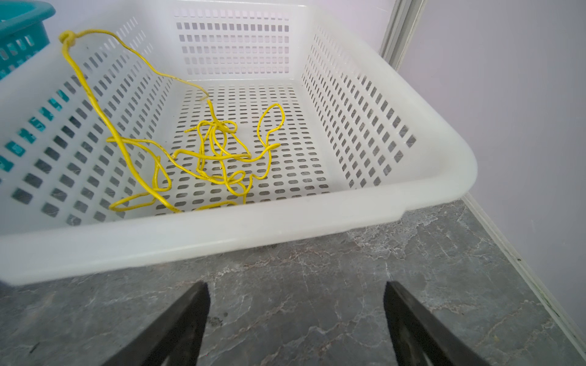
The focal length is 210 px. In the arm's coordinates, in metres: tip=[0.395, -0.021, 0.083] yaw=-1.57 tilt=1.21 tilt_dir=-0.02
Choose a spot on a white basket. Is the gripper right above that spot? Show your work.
White basket: at (369, 148)
Going straight down, the gripper lands at: (289, 323)
Error right in the image ≈ 0.069 m
Error up in the image ≈ 0.113 m
Image right, in the arm's axes = (cos(yaw), sin(yaw)) = (cos(-1.57), sin(-1.57)) = (0.001, -1.000)
Image up, in the arm's axes = (-sin(yaw), cos(yaw)) = (1.000, 0.001)
Move = error right · image right + error up · image up = 0.069 · (0.001, -1.000) + 0.113 · (1.000, 0.001) = (0.113, -0.069) m
Goal = tip + move = (0.395, -0.021) + (0.113, -0.069) = (0.508, -0.090) m
Length of the move = √(0.113² + (-0.069)²) = 0.132 m
Lined up (within 0.02 m)? 0.132 ≥ 0.02, so no
